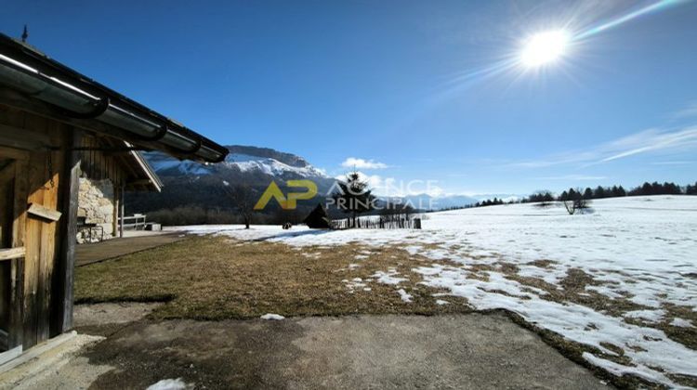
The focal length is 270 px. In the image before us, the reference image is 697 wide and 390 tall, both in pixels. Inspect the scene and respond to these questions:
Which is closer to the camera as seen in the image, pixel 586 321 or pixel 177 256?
pixel 586 321

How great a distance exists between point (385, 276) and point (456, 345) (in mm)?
3423

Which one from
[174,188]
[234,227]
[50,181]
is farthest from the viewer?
[174,188]

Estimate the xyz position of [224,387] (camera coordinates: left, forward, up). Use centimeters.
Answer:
(120, 267, -187)

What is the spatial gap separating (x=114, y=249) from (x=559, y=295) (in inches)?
581

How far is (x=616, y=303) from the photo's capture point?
4.84 meters

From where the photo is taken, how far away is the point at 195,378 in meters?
2.81

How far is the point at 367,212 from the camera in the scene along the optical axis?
2617 cm

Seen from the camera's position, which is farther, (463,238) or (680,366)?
(463,238)

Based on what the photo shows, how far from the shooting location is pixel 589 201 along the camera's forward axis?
159 feet

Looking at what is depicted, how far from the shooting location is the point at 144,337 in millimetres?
3697

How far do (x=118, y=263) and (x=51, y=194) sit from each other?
6.23 metres

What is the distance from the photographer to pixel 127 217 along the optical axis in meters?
19.4

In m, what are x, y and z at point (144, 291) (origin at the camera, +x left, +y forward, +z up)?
(4.23, 5.70, -1.99)

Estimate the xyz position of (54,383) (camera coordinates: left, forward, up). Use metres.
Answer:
(2.92, 2.73, -1.88)

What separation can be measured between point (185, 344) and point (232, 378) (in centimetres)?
114

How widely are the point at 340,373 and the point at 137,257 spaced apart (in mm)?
9667

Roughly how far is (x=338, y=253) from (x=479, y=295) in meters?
5.85

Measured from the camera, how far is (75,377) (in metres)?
2.84

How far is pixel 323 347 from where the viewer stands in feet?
11.3

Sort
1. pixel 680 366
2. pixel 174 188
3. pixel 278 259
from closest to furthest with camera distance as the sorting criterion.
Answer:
pixel 680 366, pixel 278 259, pixel 174 188

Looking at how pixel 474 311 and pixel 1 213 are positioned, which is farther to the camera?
pixel 474 311

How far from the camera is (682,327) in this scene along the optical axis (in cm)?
387
